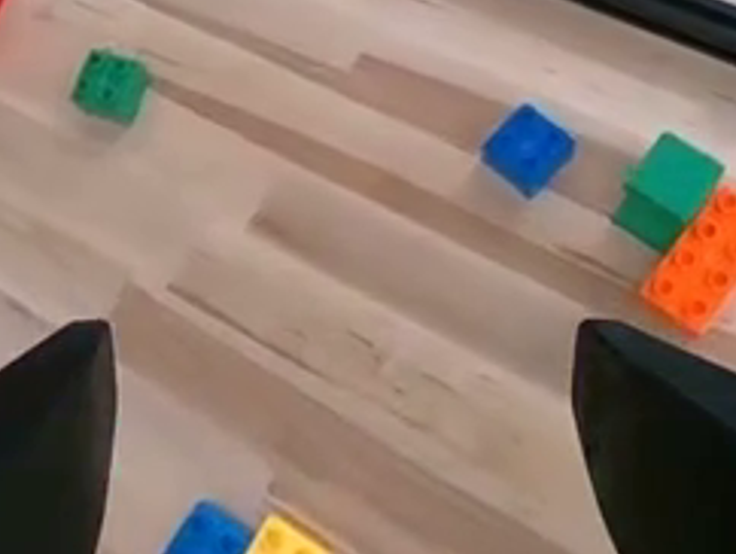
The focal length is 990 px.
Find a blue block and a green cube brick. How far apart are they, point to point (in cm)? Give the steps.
Blue block: at (205, 549), depth ≈ 45.4 cm
Green cube brick: at (673, 178), depth ≈ 41.7 cm
Gap across the image ≈ 26.2 cm
Depth gap = 45.4 − 41.7 = 3.7 cm
Total distance = √(gap across the image² + depth gap²) = √(26.2² + 3.7²) = 26.5 cm
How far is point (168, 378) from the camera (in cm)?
49.9
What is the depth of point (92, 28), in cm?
57.1
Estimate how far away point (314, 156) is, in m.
0.52
